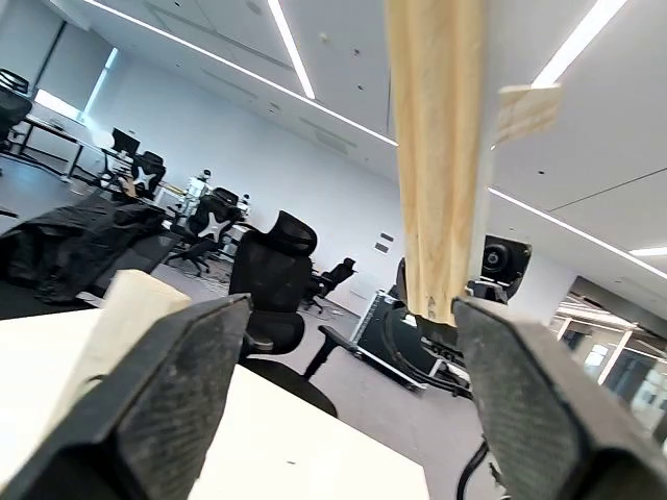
Which is closer to the camera if you compare pixel (527, 425) and pixel (510, 277)?
Pixel (527, 425).

Which of the two, pixel (122, 253) or pixel (504, 455), is further from the camera?
Pixel (122, 253).

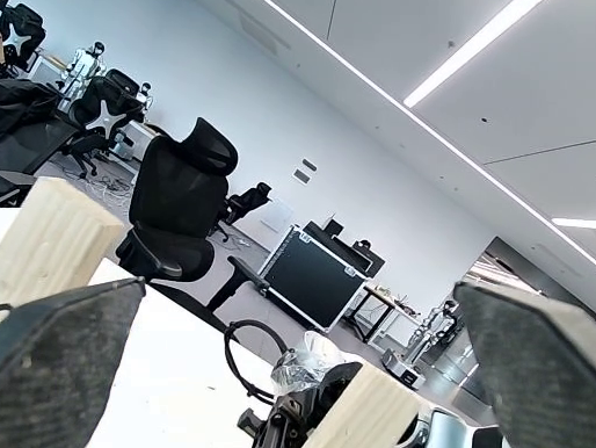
Which is closer to the camera if you compare pixel (225, 411) and pixel (473, 434)?
Pixel (473, 434).

